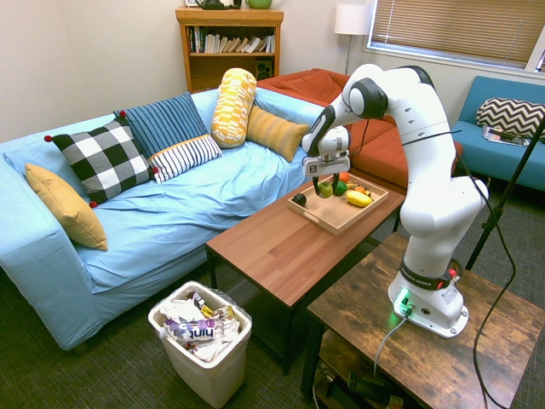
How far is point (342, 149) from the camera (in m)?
1.252
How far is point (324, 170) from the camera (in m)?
1.409
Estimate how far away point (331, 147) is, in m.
1.229
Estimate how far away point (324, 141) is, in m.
1.214
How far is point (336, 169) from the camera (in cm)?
141.9
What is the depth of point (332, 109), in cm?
106.8
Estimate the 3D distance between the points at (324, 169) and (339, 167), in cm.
6.4
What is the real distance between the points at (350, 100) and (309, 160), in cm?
39.6
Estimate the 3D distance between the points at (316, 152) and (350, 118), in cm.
19.8
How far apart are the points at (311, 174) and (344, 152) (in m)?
0.158
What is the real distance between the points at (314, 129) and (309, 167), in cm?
23.9
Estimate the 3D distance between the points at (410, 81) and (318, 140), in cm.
38.0
